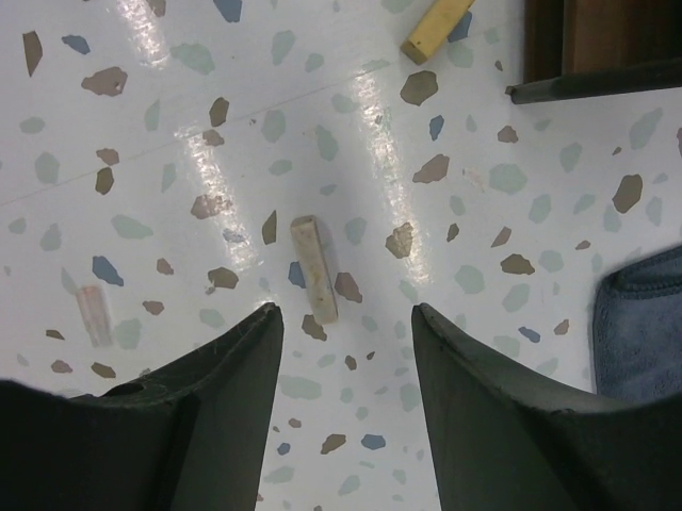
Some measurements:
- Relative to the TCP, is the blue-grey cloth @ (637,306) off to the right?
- yes
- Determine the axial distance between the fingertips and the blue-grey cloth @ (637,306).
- 1.9 in
